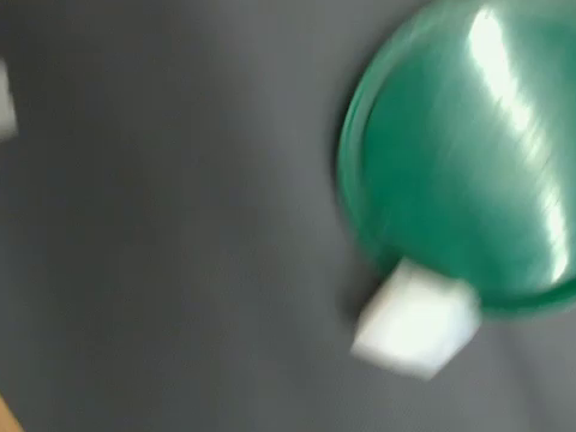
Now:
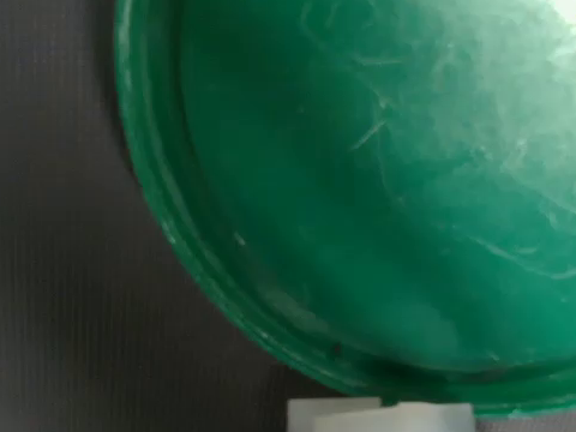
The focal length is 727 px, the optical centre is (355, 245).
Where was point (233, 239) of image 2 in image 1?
[370, 175]
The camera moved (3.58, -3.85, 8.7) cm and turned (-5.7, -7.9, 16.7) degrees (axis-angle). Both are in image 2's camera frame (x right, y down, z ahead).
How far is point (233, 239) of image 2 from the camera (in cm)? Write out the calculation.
Match in image 1: (370, 175)
Lens distortion: small
Corrected for the turn = (370, 175) rotated by (5.7, 7.9, -16.7) degrees = (439, 85)
Parallax in x = 439 - 233 = 206 px
Pixels from centre = 439 - 355 = 84 px
Depth = (focal length * move right - pixels from centre * move ahead) / parallax = (727 * 3.58 - 84 * 8.7) / 206 = (2602.66 - 730.8) / 206 = 1871.86 / 206 = 9.1 cm
